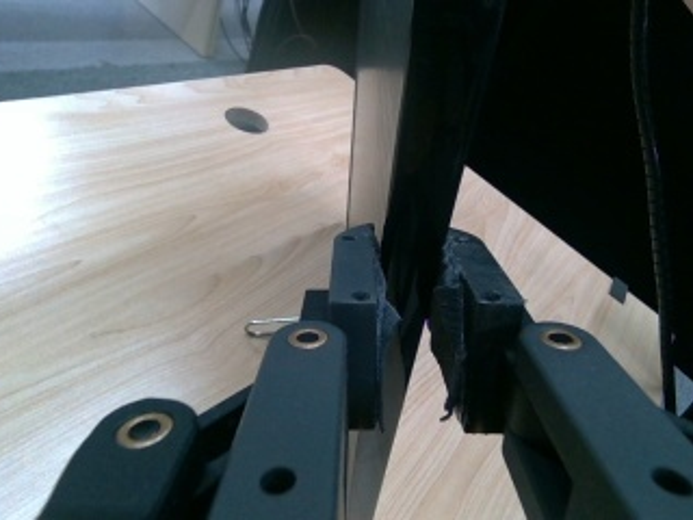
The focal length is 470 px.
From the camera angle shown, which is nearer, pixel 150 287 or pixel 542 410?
pixel 542 410

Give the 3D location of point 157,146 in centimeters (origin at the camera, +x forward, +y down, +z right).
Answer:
(44.3, -10.6, -17.7)

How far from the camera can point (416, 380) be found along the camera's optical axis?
364 mm

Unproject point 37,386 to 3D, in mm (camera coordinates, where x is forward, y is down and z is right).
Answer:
(264, 71, -172)

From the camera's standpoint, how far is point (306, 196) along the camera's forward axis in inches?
18.64

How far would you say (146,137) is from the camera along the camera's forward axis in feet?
1.459

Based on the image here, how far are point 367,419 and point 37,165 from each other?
1.295 feet

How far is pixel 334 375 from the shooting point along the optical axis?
0.215 feet

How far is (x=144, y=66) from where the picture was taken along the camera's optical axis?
1.749m

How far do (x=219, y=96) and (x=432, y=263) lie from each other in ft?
1.696

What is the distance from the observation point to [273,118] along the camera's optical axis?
554 mm

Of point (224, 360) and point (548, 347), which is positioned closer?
point (548, 347)

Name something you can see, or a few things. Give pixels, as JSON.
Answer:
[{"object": "small wire clip", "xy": [269, 323]}, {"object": "board", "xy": [380, 131]}]

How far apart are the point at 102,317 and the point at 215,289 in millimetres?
78

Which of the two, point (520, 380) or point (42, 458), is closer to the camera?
point (520, 380)

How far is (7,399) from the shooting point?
254mm

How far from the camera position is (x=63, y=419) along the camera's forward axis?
0.258m

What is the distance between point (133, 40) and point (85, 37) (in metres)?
0.173
